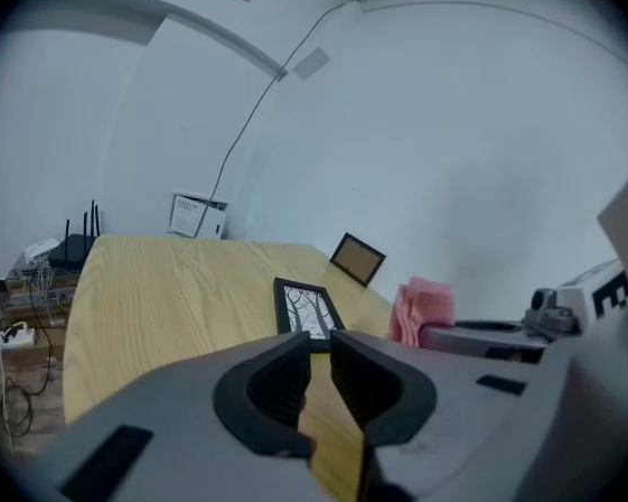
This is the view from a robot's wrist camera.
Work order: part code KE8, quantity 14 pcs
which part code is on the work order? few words Part code KE8
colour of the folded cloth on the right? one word Pink
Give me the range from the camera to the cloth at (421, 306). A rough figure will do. 13 centimetres
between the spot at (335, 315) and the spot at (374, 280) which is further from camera the spot at (374, 280)
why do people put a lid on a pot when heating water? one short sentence It traps heat so the water boils faster.
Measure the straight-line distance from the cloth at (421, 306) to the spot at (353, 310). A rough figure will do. 24 centimetres
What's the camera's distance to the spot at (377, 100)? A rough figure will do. 47 centimetres
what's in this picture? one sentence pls A wide-angle view past a gripper's jaws shows a wooden table with two framed items and a folded cloth near it, with a router and cables off to the left.
